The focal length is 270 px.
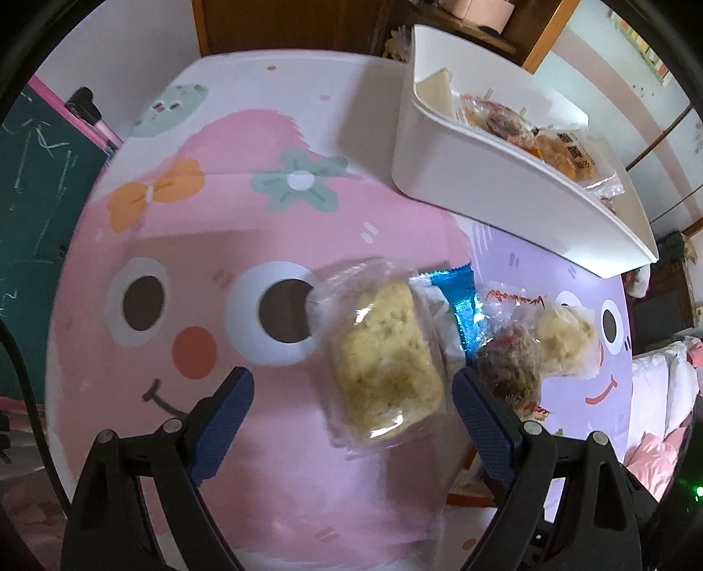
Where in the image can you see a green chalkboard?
(35, 220)

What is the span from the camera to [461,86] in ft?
0.848

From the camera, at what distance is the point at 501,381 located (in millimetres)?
141

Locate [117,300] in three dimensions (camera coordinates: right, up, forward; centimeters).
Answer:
(-17.7, -0.2, 15.0)

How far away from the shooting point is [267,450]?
14.0 cm

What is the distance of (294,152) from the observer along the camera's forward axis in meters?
0.204

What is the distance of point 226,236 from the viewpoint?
0.175 meters

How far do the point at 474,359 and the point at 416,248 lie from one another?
0.089 m

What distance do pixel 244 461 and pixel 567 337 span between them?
24.3cm

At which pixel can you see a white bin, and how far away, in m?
(483, 176), 0.152 m

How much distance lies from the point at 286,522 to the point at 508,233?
28.7cm

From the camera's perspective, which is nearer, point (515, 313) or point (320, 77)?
point (515, 313)

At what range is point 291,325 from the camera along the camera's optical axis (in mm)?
164

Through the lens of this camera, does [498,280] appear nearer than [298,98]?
Yes

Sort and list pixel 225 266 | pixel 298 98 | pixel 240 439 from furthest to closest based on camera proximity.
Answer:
pixel 298 98 > pixel 225 266 > pixel 240 439

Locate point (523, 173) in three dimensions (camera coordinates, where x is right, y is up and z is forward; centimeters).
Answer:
(11.2, 8.0, 13.4)

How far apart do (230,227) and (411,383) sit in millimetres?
158

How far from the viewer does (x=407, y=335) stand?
0.143 meters

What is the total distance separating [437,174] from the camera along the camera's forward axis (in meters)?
0.164
